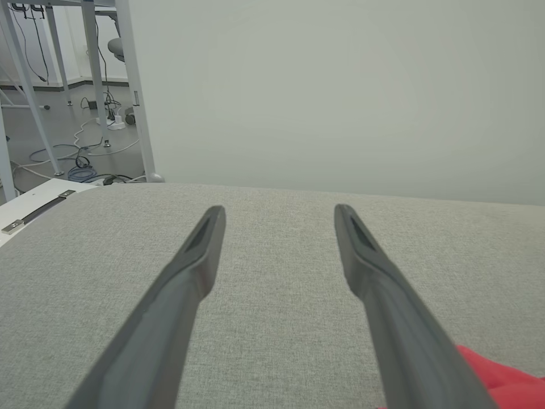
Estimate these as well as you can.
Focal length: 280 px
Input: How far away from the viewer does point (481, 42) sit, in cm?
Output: 52.0
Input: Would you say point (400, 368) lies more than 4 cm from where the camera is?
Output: yes
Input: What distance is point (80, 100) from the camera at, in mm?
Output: 2228
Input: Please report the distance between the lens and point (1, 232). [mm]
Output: 618
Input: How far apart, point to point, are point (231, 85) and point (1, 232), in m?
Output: 0.638
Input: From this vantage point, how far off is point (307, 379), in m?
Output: 0.216
